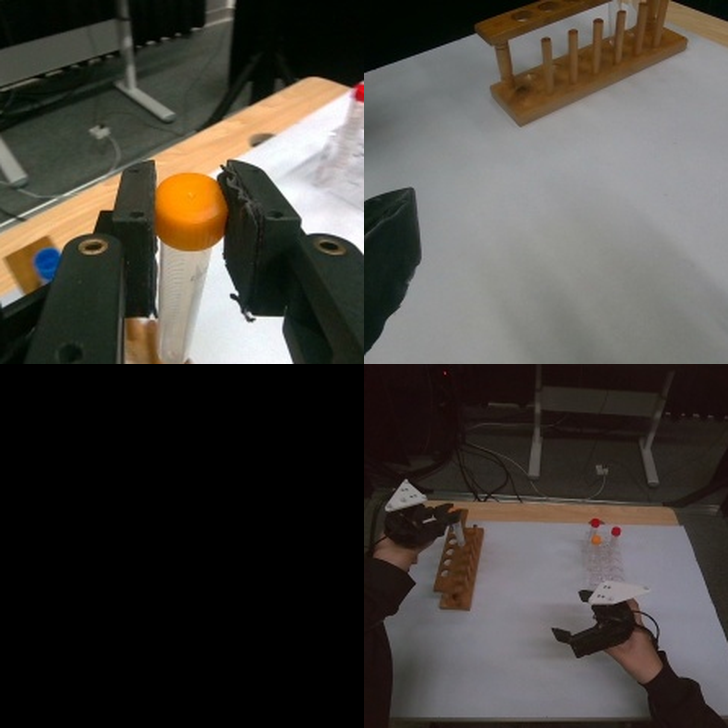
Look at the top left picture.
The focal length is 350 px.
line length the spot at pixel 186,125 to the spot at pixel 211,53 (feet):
2.9
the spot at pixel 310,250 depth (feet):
0.2
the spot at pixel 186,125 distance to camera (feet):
5.4
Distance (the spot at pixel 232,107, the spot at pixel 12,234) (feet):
5.0
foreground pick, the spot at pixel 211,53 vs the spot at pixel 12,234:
spot at pixel 12,234
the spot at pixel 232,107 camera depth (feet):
5.8
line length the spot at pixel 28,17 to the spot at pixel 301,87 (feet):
5.0
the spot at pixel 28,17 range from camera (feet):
5.5
